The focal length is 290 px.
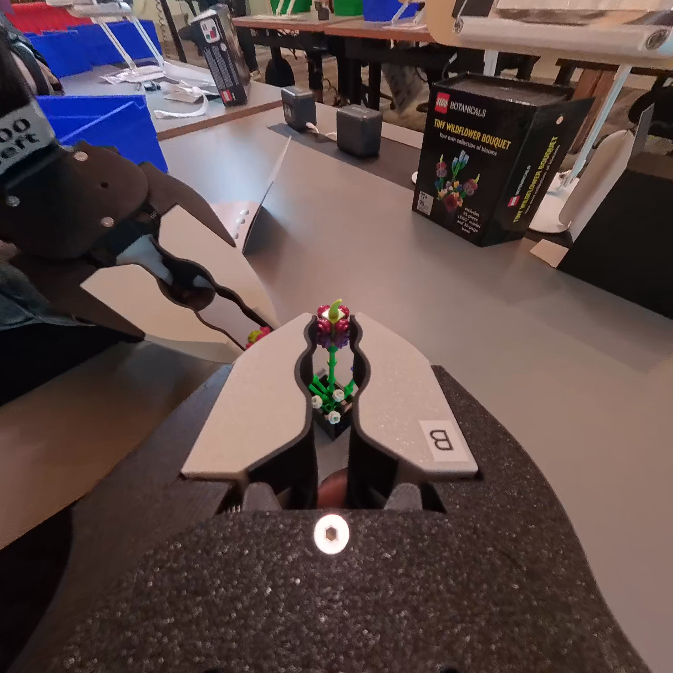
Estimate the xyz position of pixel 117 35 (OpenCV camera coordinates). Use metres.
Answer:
(-0.846, -1.162, 1.105)

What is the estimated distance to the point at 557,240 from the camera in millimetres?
334

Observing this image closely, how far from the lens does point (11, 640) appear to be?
13.5cm

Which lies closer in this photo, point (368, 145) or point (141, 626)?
point (141, 626)

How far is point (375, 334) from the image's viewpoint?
0.111 meters

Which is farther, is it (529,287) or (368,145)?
(368,145)

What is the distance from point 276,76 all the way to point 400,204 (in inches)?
127.80

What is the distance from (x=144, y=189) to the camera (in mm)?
161

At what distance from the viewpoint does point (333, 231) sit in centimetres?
36.7

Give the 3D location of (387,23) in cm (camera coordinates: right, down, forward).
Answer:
(28.9, -178.2, 162.2)

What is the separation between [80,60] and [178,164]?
43.62 inches

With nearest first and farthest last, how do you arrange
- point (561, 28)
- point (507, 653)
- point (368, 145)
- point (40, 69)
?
1. point (507, 653)
2. point (561, 28)
3. point (368, 145)
4. point (40, 69)

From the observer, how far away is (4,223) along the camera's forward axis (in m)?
0.141

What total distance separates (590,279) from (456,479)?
328mm

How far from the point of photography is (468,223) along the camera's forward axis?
0.329 m

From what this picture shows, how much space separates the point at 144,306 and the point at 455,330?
0.236m

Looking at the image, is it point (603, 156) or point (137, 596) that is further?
point (603, 156)

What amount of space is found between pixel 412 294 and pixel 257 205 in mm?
254

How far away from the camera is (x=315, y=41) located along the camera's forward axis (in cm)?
191.3

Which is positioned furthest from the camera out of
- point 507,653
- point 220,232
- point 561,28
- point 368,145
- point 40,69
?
point 40,69

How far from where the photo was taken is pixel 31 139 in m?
0.140

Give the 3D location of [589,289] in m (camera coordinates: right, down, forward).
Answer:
(0.250, -0.048, 0.284)

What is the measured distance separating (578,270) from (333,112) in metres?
0.636
